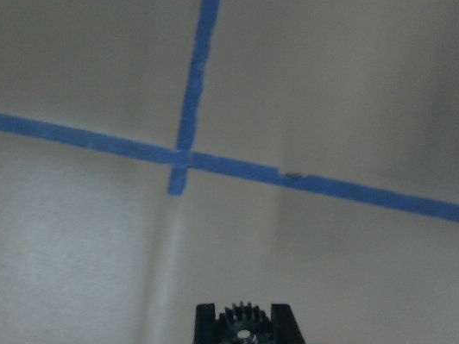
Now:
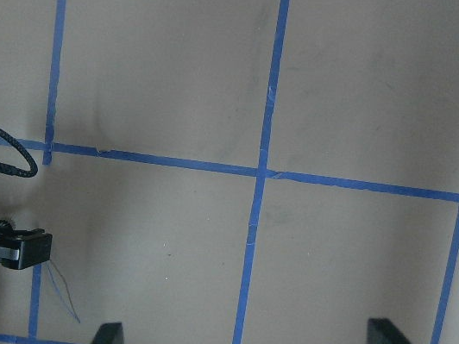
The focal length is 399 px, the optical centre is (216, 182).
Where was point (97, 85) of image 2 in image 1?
[295, 41]
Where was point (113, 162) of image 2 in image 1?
[307, 199]
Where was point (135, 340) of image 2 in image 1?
out of view
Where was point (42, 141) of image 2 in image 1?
[169, 147]
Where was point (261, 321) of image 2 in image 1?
out of view
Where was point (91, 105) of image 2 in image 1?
[278, 81]
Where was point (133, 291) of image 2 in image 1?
out of view
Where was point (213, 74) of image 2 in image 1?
out of view
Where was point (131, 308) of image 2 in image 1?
out of view
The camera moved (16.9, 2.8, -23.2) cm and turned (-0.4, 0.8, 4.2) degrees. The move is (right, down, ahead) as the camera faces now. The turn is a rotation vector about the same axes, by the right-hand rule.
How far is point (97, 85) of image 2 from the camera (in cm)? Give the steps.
In image 1: (295, 41)
Lens distortion: small
Corrected for the turn = (295, 41) rotated by (0.4, -0.8, -4.2) degrees = (279, 33)
Parallax in x = 279 - 97 = 182 px
Pixels from centre = 279 - 216 = 63 px
Depth = (focal length * move right - pixels from centre * move ahead) / parallax = (399 * 16.9 - 63 * (-23.2)) / 182 = (6743.1 - (-1461.6)) / 182 = 8204.7 / 182 = 45.1 cm
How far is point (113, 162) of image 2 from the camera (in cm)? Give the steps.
In image 1: (307, 199)
Lens distortion: small
Corrected for the turn = (307, 199) rotated by (0.4, -0.8, -4.2) degrees = (302, 190)
Parallax in x = 302 - 113 = 189 px
Pixels from centre = 302 - 216 = 86 px
Depth = (focal length * move right - pixels from centre * move ahead) / parallax = (399 * 16.9 - 86 * (-23.2)) / 189 = (6743.1 - (-1995.2)) / 189 = 8738.3 / 189 = 46.2 cm
